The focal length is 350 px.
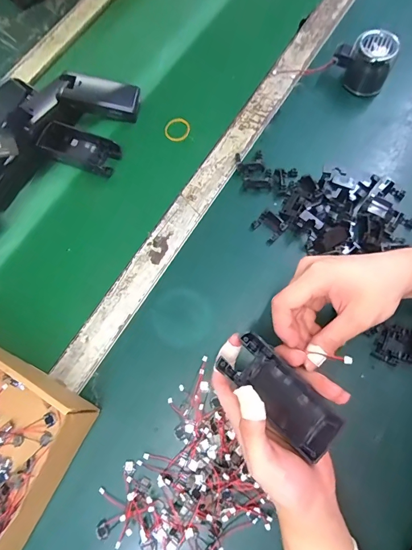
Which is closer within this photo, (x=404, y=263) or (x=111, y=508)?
(x=404, y=263)

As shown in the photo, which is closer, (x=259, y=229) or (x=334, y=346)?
(x=334, y=346)

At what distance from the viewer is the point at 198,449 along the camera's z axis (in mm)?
355

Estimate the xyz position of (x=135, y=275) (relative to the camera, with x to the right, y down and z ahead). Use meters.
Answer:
(-0.084, 0.001, 0.418)

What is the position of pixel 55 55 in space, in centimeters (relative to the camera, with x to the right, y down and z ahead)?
(-23.0, -33.5, 53.6)

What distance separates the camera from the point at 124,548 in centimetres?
33.2

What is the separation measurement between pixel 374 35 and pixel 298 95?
110 mm

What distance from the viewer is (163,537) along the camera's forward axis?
0.334 m

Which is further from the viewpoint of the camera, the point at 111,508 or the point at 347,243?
the point at 347,243

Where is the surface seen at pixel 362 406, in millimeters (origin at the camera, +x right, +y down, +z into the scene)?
(164, 138, 367)

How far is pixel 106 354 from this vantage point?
392 mm

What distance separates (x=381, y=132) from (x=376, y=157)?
0.127ft

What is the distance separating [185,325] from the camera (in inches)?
15.73

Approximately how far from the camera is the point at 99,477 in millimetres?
352

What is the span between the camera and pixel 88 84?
0.464 m

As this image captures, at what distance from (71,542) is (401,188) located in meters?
0.528

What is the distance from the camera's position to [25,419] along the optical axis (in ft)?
1.211

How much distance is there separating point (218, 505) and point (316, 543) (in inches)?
4.05

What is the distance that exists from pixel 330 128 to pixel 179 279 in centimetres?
28.9

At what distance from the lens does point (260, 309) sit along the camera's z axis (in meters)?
0.406

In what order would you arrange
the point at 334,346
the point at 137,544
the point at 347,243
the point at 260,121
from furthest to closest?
the point at 260,121
the point at 347,243
the point at 137,544
the point at 334,346

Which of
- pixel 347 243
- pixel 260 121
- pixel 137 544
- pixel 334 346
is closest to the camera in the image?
pixel 334 346

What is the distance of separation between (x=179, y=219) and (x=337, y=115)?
26.4cm
